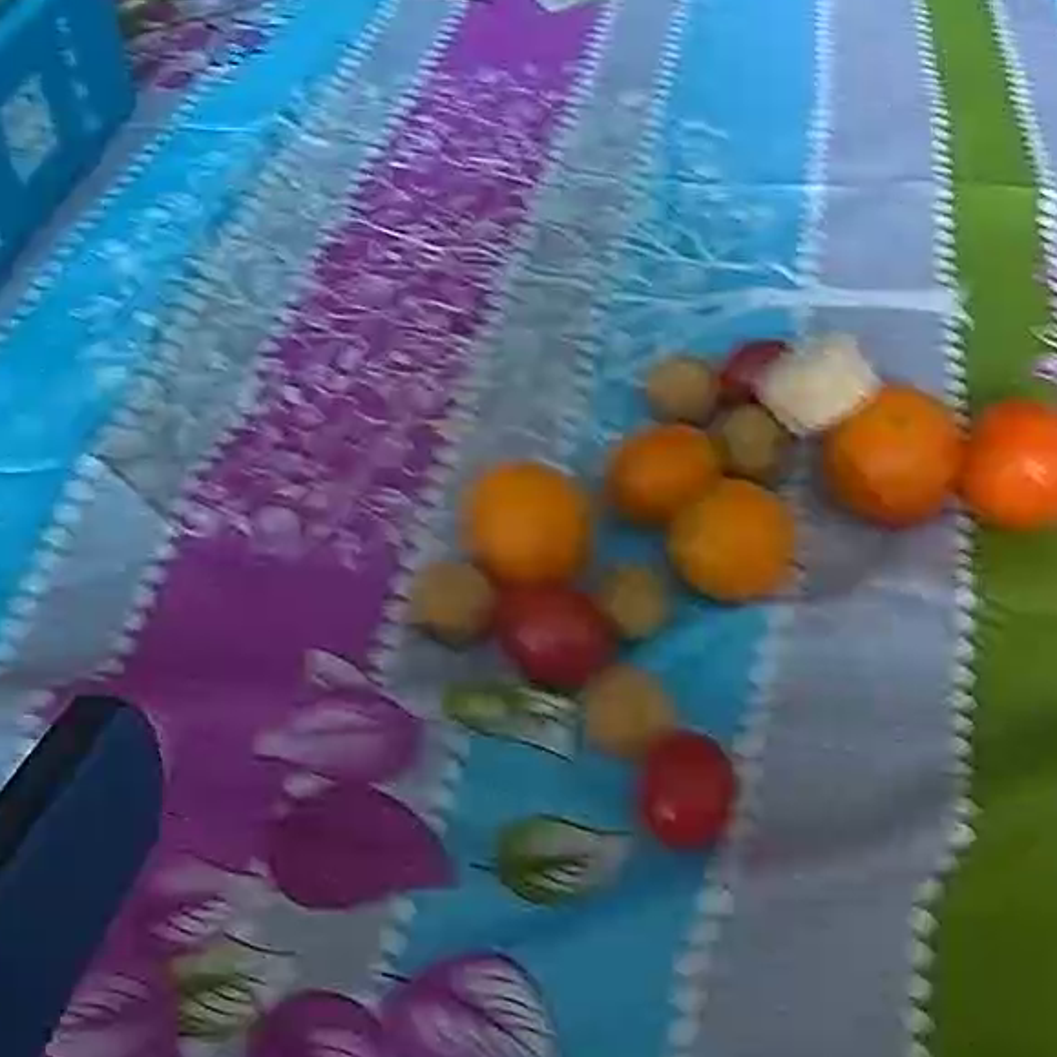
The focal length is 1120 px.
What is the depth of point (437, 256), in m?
0.43
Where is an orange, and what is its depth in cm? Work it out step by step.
Location: (899, 457)
Opposite edges: (842, 504), (952, 415)
Apparent size = √((952 - 842)² + (504 - 415)²) = 141 px
Actual size ≈ 4.4 cm
Depth = focal length × actual size / apparent size = 1120 × 4.4 / 141 = 35.0 cm
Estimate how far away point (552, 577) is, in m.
0.31
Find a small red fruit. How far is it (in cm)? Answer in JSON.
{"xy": [685, 778], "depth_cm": 26.4}
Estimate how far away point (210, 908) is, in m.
0.25
